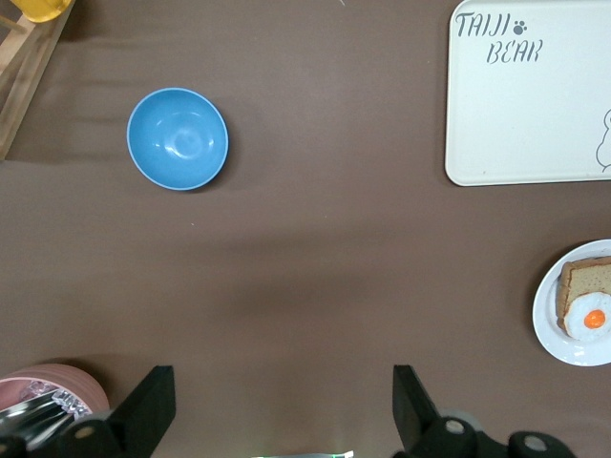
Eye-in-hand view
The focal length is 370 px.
Suppose the lens faces south horizontally: is the blue bowl at (177, 131) more to the west or east of the image centre?
a: east
b: west
a
To set a sponge in the same half of the image as the blue bowl at (177, 131), should the robot put it in the right or left half?
a: left
b: right
a
If the photo were flipped horizontally, which side would the plate at (569, 350) be on, right or left?
a: left
b: right
a
